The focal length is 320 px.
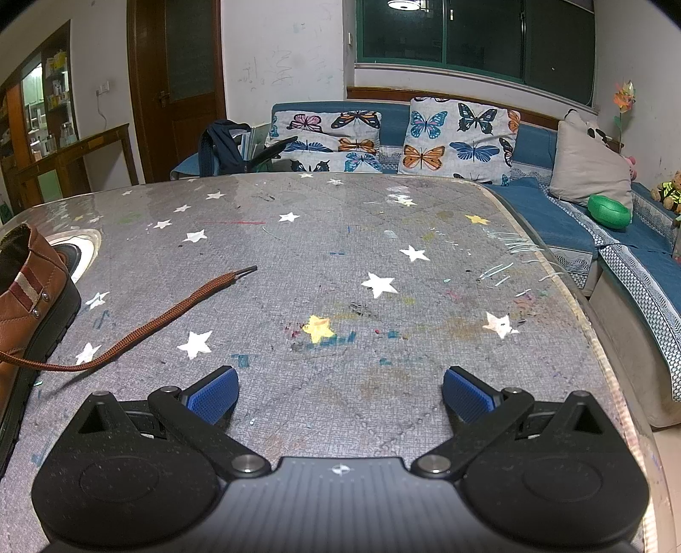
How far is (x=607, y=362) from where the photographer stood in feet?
0.49

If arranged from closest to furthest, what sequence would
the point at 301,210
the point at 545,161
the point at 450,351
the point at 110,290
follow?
the point at 450,351 < the point at 110,290 < the point at 301,210 < the point at 545,161

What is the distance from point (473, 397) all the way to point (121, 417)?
111 mm

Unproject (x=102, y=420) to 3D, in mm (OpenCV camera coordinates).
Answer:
(-70, 37, 67)

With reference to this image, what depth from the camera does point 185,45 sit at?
5.247 feet

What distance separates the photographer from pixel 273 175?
1.439 ft

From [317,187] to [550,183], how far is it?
1.60 metres

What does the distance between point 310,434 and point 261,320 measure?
84 millimetres

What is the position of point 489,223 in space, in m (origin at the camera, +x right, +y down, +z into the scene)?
(0.159, -0.076, 0.304)

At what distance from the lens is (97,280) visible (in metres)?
0.23

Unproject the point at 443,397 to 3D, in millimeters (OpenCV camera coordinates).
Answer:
(50, 50, 143)

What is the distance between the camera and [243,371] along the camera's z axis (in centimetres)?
15.8

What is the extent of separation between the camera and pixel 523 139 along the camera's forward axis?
1.36 meters

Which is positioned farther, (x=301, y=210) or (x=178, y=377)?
(x=301, y=210)

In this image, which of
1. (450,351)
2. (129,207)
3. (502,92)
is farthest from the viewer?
(502,92)

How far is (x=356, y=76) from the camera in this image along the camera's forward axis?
6.162 ft

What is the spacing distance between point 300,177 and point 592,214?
1.51m

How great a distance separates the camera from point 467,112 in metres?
1.33

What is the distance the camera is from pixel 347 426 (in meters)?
0.13

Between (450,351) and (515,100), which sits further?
(515,100)

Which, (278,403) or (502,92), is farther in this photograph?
(502,92)

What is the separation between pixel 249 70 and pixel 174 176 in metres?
0.98

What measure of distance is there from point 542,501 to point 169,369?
0.586ft
